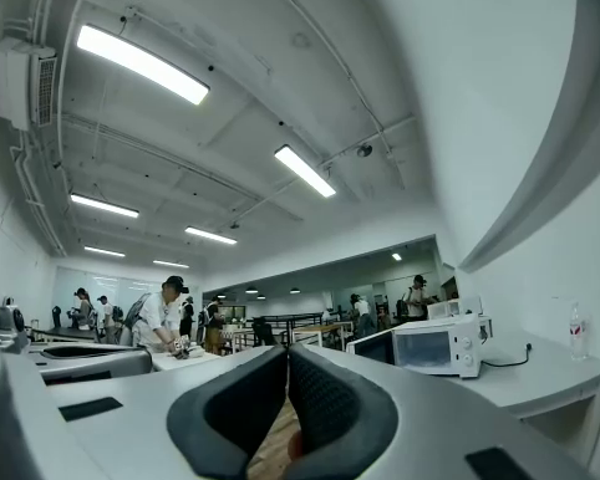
how far away is the microwave at (x=441, y=346) from the camera in this shot 0.78 m
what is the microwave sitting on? It's on the light-colored counter at the right.
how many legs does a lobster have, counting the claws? A lobster has ten legs, counting the claws.
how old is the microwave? Can't tell its age from a photo.
Distance of point (x=345, y=246) from camera < 7.7 m? yep
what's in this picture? A wide-angle gripper view of a bright white workshop-like room with several people, tables, ceiling lights and a white microwave on a counter.
Measure how far the microwave at (x=441, y=346) and point (x=345, y=246) are from each other. 3.03 m
